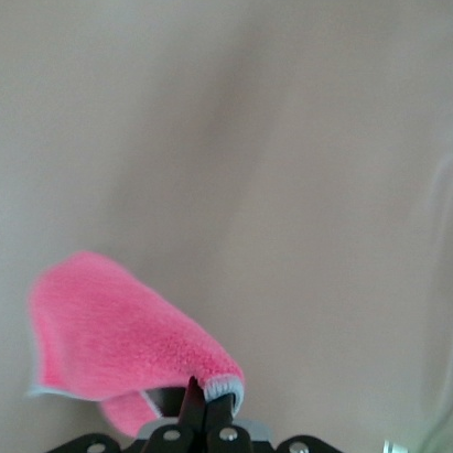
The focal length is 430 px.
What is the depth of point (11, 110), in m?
0.437
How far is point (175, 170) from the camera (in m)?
0.510
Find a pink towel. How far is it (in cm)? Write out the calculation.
Position in the image: (115, 342)
Edges: (104, 413), (160, 297)
Apparent span = √((160 - 104)² + (413 - 297)²) = 129 px
Actual span ≈ 6.2 cm
Distance = focal length × actual span / apparent span = 430 × 6.2 / 129 = 20.7 cm
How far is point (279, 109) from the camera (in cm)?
59.6
